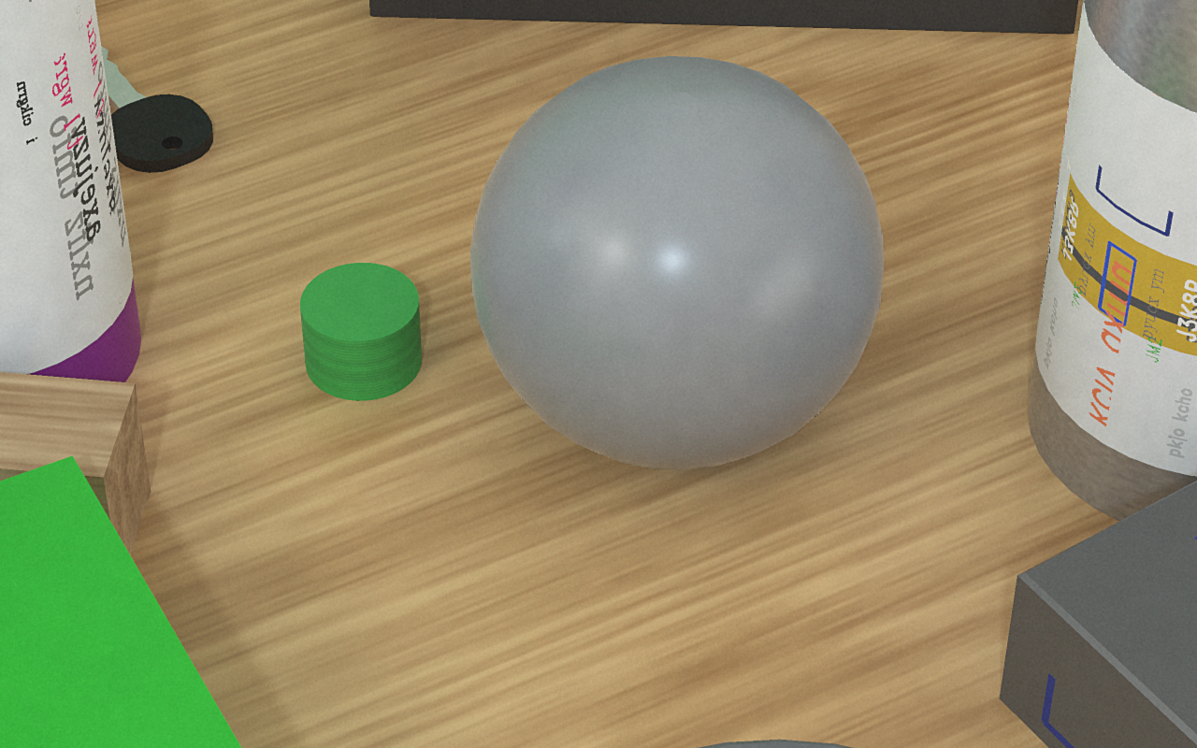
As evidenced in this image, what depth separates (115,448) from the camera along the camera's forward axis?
466mm

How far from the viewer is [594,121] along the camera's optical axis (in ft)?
1.514

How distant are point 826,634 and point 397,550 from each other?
0.072 m

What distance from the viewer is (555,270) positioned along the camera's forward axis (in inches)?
17.97

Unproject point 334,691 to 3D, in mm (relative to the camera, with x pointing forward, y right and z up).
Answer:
(461, -41, -50)

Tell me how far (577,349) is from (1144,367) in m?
0.090

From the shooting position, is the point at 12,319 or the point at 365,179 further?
the point at 365,179

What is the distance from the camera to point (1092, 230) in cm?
45.9

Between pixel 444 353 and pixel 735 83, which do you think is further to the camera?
pixel 444 353

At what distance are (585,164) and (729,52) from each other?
0.132 meters

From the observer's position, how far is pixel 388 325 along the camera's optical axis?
50.2 cm

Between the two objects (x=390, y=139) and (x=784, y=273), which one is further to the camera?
(x=390, y=139)

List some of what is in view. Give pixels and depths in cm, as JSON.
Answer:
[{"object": "ball", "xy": [677, 262], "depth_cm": 45.0}, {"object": "key", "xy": [154, 126], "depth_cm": 56.0}]

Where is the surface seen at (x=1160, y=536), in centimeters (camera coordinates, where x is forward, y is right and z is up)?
(44.5, 8.5, -2.5)

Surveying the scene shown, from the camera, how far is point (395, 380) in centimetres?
50.8

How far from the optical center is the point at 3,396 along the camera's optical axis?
1.554ft

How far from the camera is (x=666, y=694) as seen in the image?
46.1cm

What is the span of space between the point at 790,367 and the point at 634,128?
45 mm
